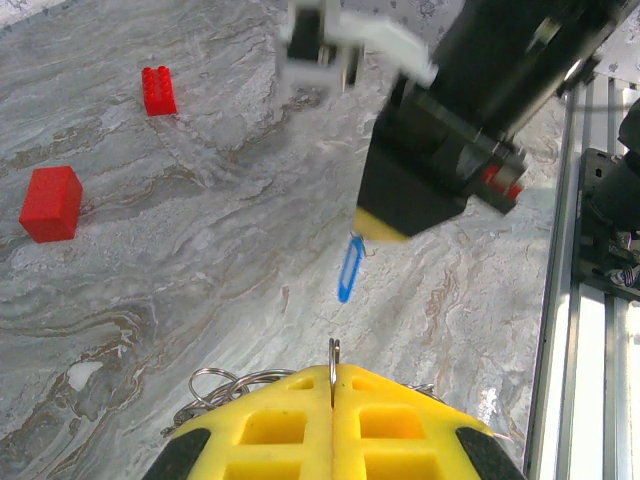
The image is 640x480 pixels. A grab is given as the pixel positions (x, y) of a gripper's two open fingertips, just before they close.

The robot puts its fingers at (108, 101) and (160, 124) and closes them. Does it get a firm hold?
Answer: No

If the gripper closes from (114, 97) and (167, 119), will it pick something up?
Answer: No

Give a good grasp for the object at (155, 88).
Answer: [[136, 97], [183, 92]]

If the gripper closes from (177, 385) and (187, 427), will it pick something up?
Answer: No

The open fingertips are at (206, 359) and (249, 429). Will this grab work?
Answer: Yes

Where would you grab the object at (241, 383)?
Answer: [[208, 377], [228, 419]]

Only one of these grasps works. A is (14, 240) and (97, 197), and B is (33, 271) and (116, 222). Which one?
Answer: A

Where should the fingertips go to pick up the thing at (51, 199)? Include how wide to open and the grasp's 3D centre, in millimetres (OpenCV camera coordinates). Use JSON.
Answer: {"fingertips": [[14, 205], [104, 200]], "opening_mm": 73, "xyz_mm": [-232, -33, 341]}

